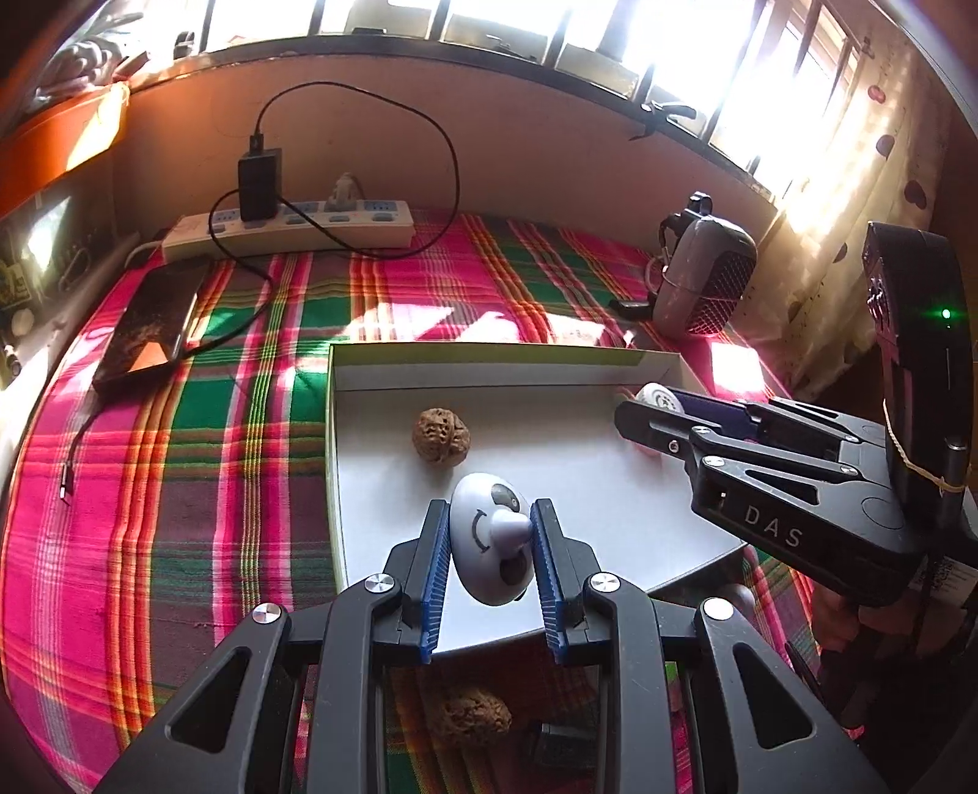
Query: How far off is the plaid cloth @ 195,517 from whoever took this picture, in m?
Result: 0.134
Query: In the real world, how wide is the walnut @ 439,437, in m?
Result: 0.028
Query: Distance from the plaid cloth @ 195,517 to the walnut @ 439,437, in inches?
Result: 5.1
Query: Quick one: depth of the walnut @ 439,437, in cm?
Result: 17.2
